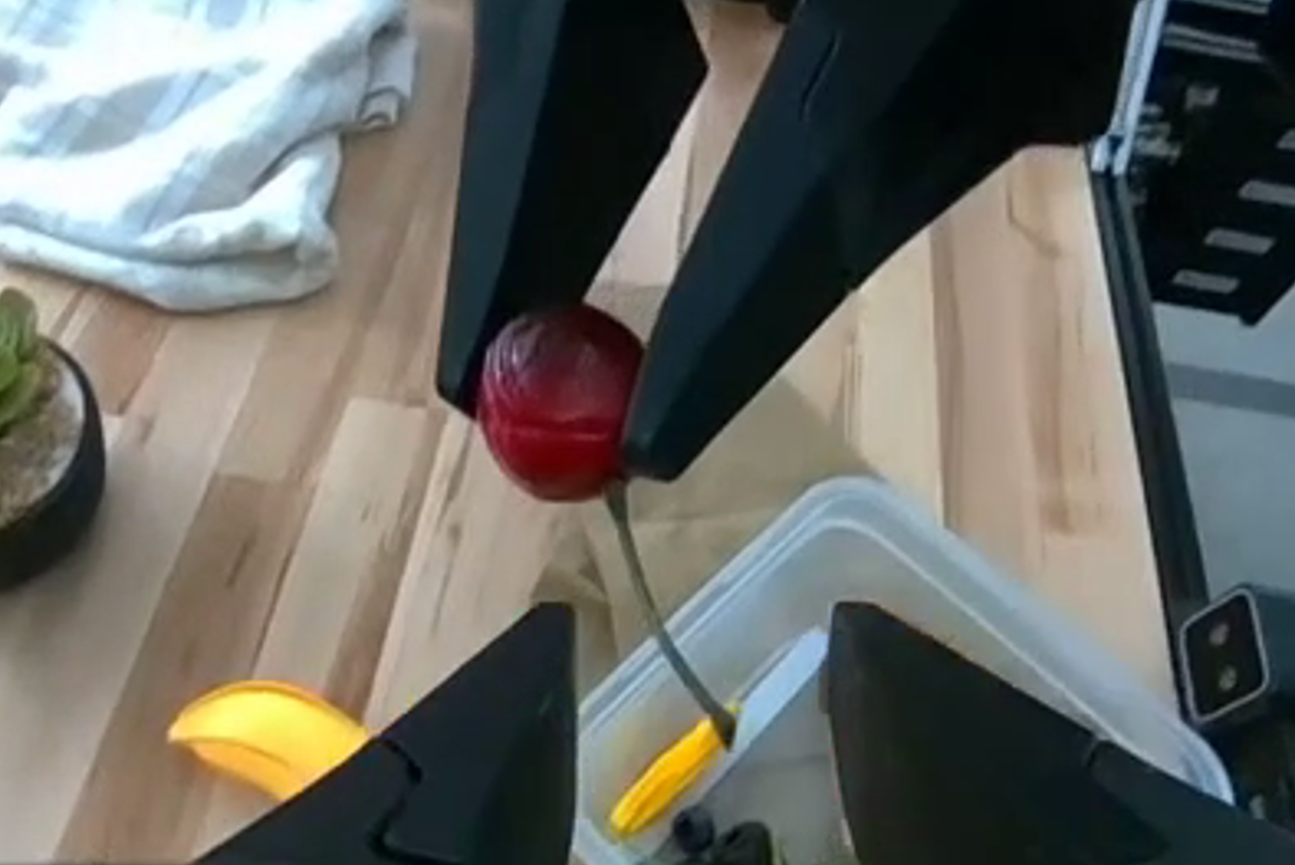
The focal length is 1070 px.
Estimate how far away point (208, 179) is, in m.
0.490
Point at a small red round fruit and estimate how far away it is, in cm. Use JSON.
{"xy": [563, 396], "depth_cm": 12.0}
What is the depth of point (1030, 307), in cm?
55.1
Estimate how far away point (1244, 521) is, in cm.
162.7
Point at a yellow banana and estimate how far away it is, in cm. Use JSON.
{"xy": [267, 735], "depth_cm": 35.5}
